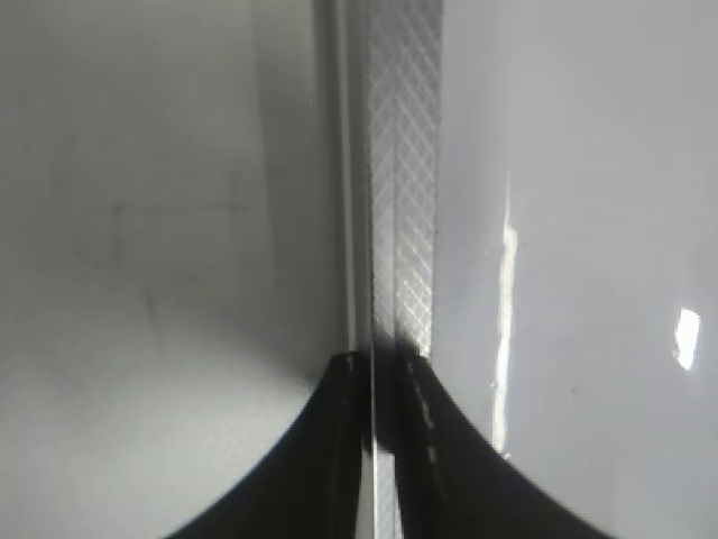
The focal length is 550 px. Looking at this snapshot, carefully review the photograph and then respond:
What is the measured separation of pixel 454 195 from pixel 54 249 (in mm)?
80

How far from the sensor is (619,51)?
0.118 meters

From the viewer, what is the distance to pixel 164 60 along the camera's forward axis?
0.330ft

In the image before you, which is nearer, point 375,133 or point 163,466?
point 375,133

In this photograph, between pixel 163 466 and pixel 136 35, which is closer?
pixel 136 35

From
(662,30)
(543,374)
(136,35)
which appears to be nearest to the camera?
(136,35)

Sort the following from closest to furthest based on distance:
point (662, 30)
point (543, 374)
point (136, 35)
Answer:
point (136, 35)
point (662, 30)
point (543, 374)

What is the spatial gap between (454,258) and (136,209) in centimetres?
6.7

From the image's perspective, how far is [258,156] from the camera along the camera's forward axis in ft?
0.357

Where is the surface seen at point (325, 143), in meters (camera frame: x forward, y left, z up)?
(0.110, 0.007, 0.022)

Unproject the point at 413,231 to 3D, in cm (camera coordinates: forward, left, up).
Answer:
(11.0, -1.1, 0.4)

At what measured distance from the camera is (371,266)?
11.1 cm

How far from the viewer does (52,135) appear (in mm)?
98

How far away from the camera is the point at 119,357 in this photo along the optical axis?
11.6 cm

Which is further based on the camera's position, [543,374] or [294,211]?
[543,374]

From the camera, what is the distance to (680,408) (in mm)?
153

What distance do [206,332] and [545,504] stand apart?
0.077 meters

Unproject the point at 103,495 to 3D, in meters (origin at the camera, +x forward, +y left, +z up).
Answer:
(0.125, 0.057, -0.055)

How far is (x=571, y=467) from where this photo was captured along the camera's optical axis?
15.3cm

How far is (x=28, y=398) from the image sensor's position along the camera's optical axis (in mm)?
113

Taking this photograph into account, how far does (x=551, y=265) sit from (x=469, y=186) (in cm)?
2.9

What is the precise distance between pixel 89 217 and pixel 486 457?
8.2 cm

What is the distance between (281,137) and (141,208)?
3.0 cm
